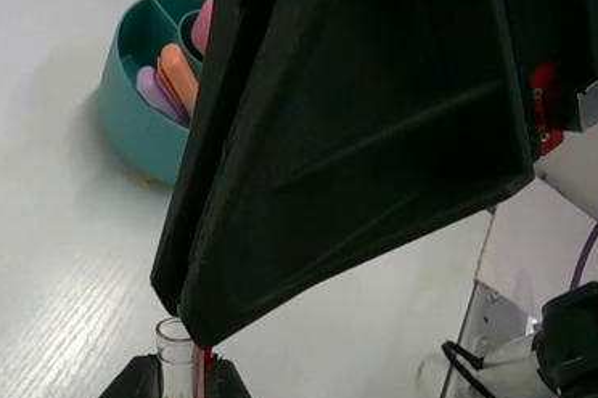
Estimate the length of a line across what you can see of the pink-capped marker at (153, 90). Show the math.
True span ≈ 4.8 cm
Edge pixels: (140, 71), (177, 123)
Span in the image = √((177 − 140)² + (123 − 71)²) = 64 px
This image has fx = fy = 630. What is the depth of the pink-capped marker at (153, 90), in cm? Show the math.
Depth = focal length × true span / span in the image = 630 × 4.8 / 64 = 47.2 cm
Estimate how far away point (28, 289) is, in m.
0.481
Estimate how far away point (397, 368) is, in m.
0.579
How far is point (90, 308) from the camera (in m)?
0.493
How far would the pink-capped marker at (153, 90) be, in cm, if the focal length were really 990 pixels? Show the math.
Depth = focal length × true span / span in the image = 990 × 4.8 / 64 = 74.2 cm
